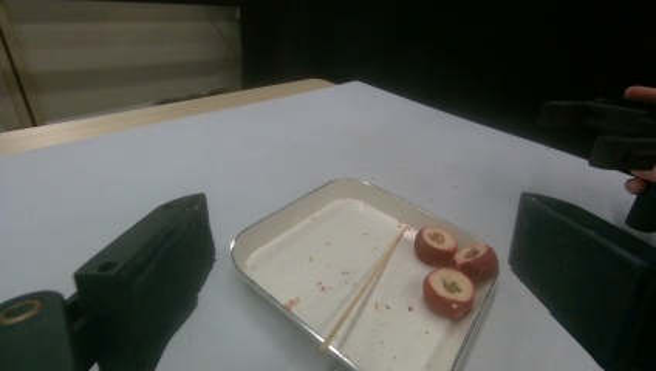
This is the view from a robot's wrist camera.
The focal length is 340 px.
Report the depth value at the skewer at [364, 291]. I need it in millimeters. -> Looks like 209 mm.
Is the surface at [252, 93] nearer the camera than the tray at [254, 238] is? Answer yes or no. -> No
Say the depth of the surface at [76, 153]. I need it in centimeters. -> 31.2 cm or so.
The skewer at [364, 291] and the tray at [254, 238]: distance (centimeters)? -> Straight line: 8.4 cm.
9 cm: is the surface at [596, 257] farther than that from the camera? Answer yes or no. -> No
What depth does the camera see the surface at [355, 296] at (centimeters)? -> Its depth is about 21.6 cm.
